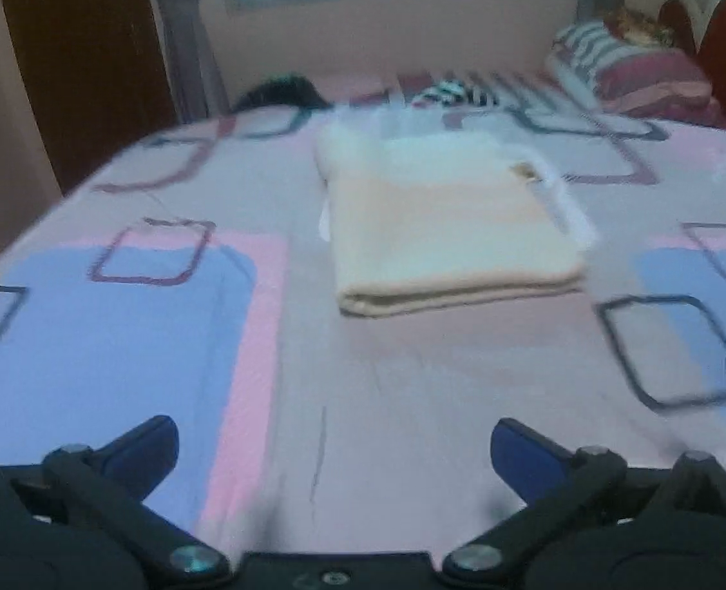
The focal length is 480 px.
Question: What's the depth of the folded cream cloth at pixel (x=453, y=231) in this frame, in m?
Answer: Its depth is about 0.294 m.

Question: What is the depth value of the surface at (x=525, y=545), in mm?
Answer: Roughly 64 mm from the viewpoint.

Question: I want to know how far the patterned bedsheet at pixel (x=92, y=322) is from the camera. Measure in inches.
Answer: 11.6 in, roughly.

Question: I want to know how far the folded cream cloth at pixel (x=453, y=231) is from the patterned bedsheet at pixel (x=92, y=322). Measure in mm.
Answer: About 249 mm, straight-line.

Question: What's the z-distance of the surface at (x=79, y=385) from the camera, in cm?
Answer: About 24.2 cm from the camera.

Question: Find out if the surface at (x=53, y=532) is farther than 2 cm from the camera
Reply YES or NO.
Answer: YES

